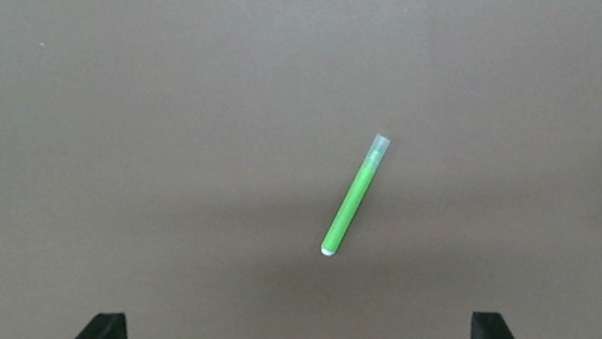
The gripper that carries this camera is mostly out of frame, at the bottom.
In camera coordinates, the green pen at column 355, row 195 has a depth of 57.6 centimeters.
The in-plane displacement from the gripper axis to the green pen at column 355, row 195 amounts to 2.8 centimeters right and 6.3 centimeters down.
